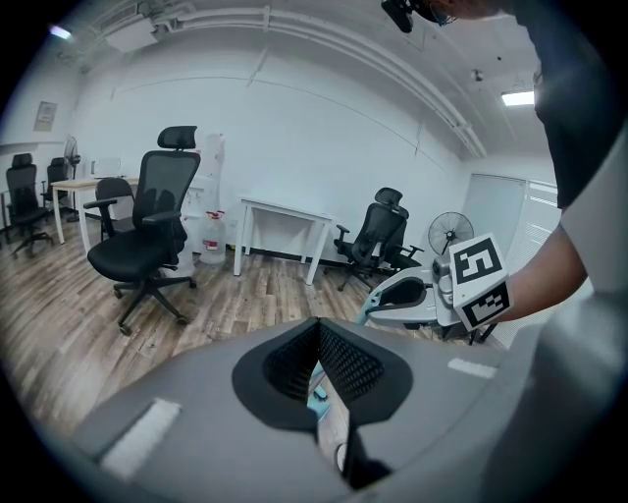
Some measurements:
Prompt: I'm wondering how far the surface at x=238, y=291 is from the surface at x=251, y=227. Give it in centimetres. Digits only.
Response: 76.7

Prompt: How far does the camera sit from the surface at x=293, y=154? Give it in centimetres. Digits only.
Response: 143.8

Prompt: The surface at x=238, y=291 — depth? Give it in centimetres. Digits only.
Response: 113.1

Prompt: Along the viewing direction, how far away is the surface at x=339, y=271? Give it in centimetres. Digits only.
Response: 196.4

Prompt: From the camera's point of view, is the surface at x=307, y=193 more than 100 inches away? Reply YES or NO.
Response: NO

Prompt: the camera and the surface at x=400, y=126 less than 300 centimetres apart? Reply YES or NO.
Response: YES

